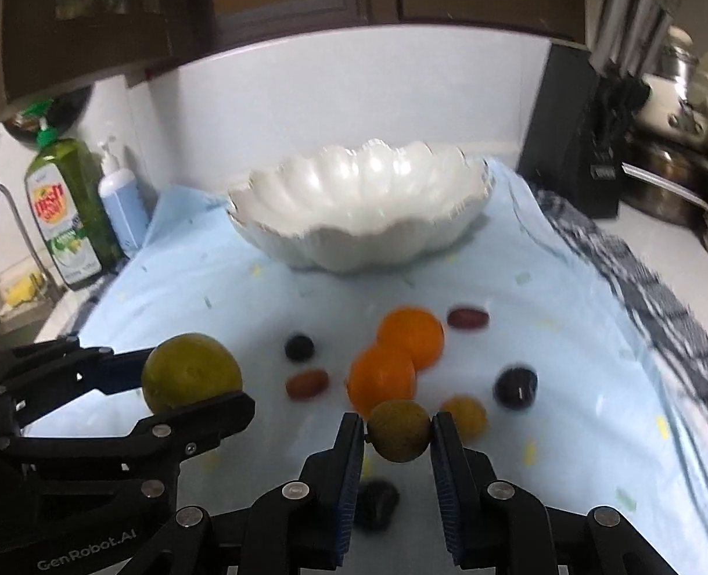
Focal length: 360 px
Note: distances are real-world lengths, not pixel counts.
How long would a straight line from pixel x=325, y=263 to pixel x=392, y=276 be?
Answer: Best guess: 62 millimeters.
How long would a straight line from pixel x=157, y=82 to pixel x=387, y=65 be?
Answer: Best guess: 331 millimeters.
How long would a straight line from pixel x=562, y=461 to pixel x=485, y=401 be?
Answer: Best guess: 62 millimeters.
